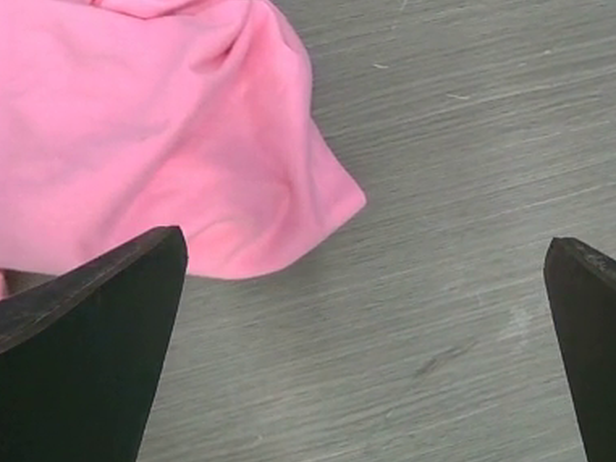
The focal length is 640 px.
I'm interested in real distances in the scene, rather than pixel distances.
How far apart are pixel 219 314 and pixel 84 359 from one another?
0.250m

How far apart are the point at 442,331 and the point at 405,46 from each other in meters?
0.163

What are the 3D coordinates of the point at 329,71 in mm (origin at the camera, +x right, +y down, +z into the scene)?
(12, -90, 352)

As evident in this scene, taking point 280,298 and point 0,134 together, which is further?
point 280,298

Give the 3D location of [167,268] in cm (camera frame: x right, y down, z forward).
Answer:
(-3.1, 0.8, 14.6)

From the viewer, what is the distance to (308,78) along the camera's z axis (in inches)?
12.78

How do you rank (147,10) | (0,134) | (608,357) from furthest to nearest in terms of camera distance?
1. (147,10)
2. (0,134)
3. (608,357)

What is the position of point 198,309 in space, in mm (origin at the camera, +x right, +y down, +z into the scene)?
(-58, 42, 356)

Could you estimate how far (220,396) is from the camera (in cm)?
35.6

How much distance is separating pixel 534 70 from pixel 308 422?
0.236 m

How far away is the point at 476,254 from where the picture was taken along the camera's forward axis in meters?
0.352

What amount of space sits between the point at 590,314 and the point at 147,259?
3.46 inches

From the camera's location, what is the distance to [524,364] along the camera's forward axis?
35.2 centimetres

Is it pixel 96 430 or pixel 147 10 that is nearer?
pixel 96 430

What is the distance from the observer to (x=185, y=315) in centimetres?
35.6

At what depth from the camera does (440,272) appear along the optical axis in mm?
352

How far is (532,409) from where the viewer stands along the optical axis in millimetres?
352

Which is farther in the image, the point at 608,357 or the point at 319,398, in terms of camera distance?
the point at 319,398

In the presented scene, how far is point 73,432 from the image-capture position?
104mm

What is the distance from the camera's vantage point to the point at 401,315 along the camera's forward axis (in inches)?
13.90

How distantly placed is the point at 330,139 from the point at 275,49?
0.060m

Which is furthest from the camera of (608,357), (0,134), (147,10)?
(147,10)
